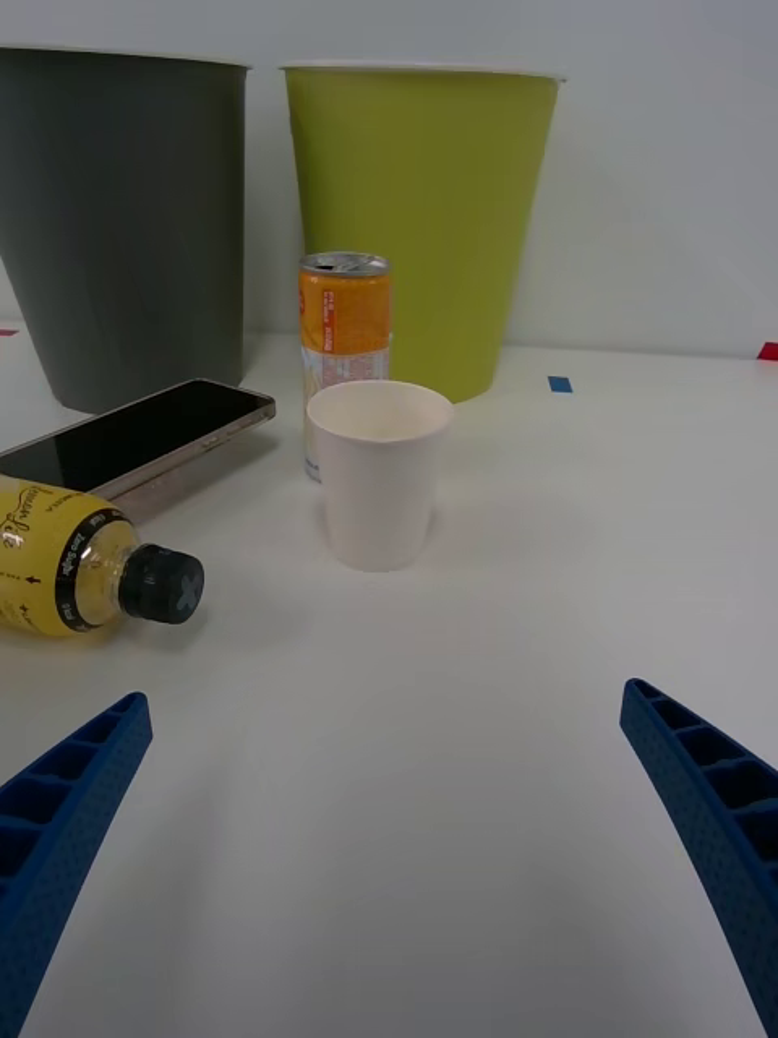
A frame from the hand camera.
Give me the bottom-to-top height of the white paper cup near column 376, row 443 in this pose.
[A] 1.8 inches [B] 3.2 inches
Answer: B
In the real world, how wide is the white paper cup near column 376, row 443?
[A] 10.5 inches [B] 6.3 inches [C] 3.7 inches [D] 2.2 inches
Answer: D
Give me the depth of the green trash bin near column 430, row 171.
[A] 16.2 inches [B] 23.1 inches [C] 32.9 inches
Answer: A
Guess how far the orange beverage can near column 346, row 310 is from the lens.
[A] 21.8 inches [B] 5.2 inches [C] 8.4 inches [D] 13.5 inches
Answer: D
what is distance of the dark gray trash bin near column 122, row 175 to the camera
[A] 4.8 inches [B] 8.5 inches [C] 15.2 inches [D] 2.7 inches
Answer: C
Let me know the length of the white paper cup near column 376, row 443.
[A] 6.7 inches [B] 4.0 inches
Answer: B
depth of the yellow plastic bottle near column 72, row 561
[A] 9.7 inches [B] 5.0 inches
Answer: A
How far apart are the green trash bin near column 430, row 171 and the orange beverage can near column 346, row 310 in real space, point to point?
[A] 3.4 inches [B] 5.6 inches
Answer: B
